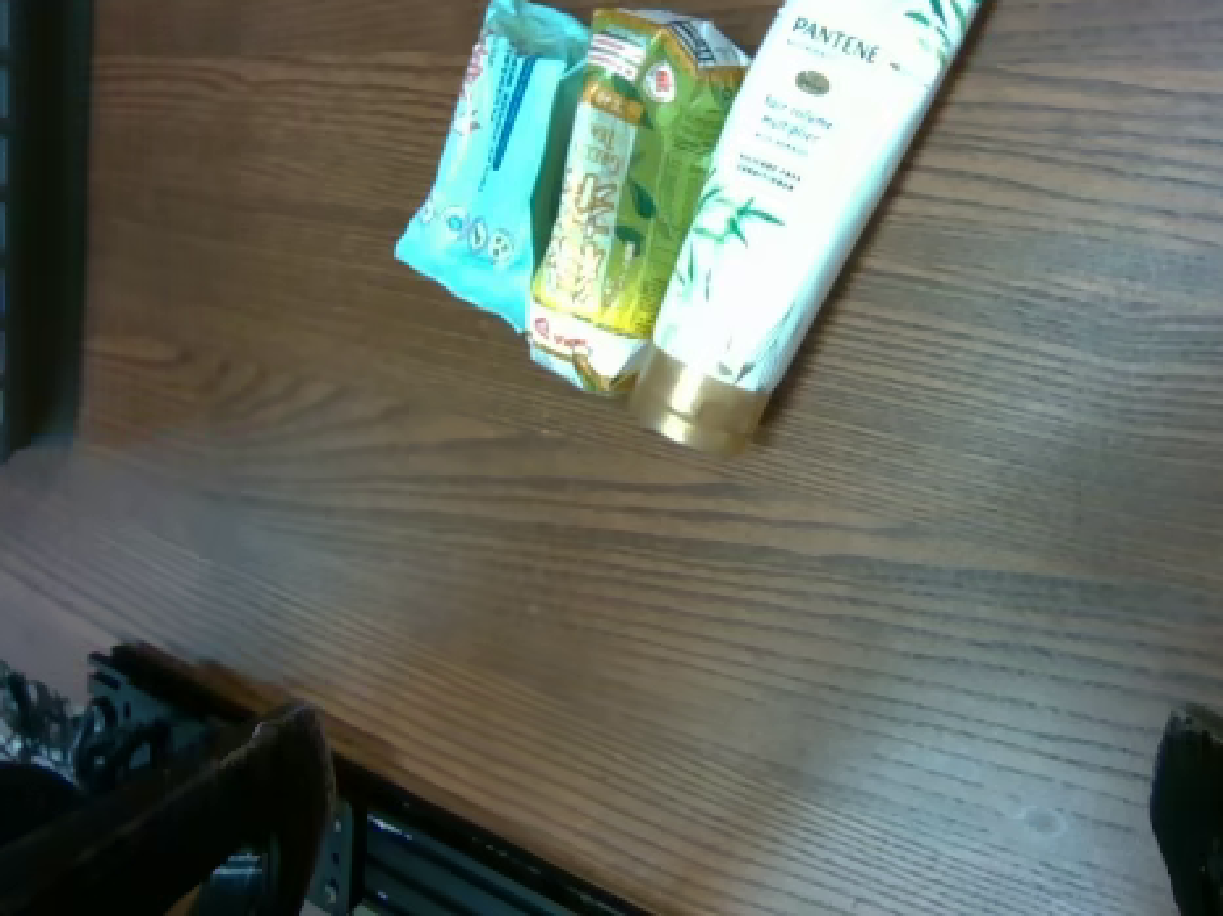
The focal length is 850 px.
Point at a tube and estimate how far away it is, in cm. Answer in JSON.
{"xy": [870, 27], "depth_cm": 27.8}
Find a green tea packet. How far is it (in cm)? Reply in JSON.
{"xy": [667, 66], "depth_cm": 29.7}
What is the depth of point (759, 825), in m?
0.35
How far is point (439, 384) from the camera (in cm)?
41.0
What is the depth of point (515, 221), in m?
0.33
